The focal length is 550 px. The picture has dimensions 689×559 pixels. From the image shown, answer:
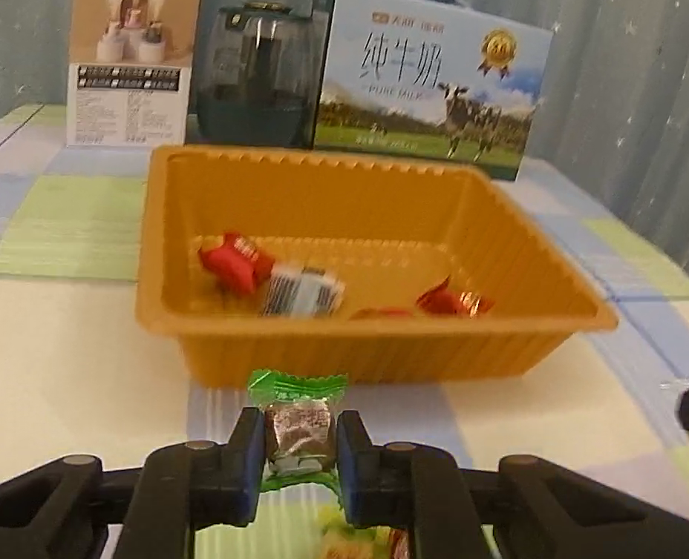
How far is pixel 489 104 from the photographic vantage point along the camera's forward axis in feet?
2.088

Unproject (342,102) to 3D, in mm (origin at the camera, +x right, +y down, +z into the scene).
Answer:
(0, -198, 599)

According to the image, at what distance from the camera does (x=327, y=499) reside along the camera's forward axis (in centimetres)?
24.4

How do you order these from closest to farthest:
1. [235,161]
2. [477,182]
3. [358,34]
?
[235,161], [477,182], [358,34]

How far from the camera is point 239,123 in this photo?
1.881 feet

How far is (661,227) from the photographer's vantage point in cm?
114.0

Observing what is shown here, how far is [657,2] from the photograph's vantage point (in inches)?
30.82

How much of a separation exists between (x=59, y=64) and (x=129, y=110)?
27.4 cm

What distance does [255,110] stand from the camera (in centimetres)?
56.8

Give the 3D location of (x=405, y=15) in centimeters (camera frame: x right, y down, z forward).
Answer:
(7.1, -29.2, 56.1)

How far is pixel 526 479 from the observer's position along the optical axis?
0.287 feet

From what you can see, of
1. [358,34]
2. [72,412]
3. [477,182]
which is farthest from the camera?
[358,34]

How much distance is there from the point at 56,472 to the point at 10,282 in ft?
0.999

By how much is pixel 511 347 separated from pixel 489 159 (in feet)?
1.380

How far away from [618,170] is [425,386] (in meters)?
0.832

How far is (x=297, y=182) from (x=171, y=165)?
0.319 feet

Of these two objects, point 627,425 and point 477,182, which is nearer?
point 627,425

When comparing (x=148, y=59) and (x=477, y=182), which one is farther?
(x=148, y=59)

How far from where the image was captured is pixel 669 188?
109.1cm

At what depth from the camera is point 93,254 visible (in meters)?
0.375

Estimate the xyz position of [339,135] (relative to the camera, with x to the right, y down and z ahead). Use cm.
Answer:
(-0.4, -16.4, 61.7)

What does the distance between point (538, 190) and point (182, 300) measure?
0.536 m
